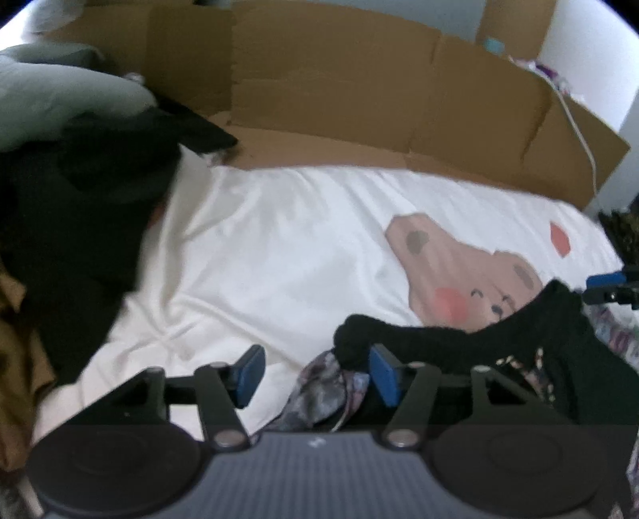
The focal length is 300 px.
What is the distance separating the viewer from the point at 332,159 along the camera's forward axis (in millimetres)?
375

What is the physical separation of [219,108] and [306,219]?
28.1cm

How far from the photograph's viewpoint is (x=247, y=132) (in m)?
0.403

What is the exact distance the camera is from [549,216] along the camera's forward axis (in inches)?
13.71

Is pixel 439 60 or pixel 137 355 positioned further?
pixel 439 60

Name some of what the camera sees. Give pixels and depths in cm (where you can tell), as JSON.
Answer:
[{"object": "grey garment", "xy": [60, 100]}, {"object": "black knit waistband", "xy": [439, 339]}, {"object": "white cable", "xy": [582, 139]}, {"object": "white bed sheet", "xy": [280, 248], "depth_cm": 24.2}]

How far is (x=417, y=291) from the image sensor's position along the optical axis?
232 millimetres

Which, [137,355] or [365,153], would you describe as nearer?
[137,355]

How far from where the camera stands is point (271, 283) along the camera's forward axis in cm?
22.0

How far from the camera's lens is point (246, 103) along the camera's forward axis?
0.379 meters

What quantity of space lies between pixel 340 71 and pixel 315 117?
8.4 cm

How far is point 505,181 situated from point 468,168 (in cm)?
7.3

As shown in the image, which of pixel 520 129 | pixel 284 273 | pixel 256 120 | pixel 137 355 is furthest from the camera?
pixel 256 120

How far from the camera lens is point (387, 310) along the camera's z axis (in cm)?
21.7

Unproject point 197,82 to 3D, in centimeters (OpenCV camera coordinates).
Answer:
(-17.3, -28.7, 33.8)

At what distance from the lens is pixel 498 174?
1.268ft

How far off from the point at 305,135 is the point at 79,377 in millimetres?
417

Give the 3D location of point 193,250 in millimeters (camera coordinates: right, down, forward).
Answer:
(-102, -23, 231)
